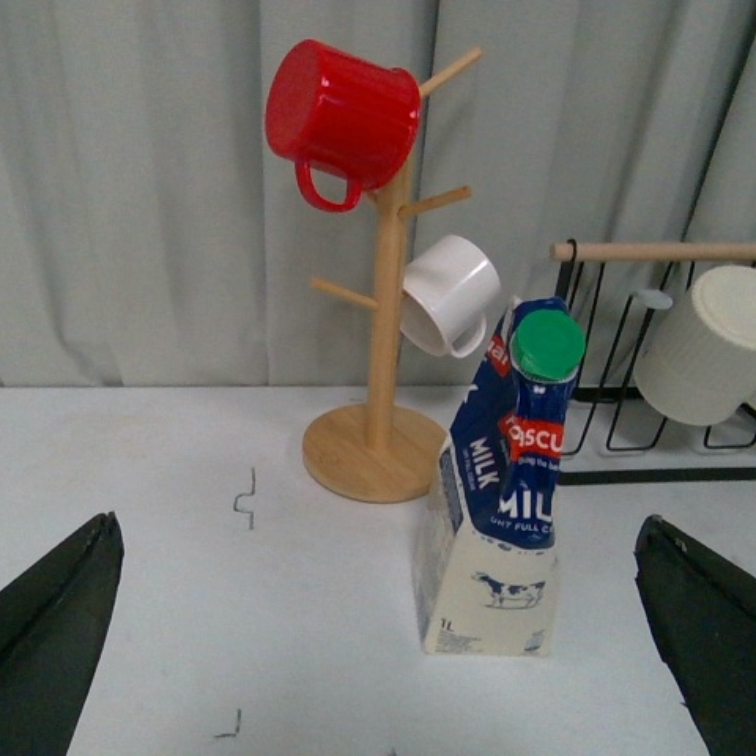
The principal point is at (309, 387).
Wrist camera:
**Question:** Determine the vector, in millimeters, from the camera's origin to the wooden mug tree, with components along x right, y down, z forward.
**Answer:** [49, 53, 512]

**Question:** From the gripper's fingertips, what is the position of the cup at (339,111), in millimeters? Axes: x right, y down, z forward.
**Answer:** [7, -172, 240]

